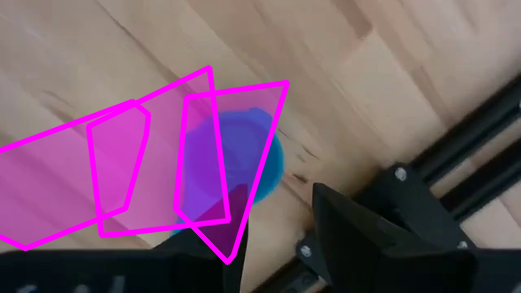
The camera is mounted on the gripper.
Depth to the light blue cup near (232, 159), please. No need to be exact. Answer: 21 centimetres
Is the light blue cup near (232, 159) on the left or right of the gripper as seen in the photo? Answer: left
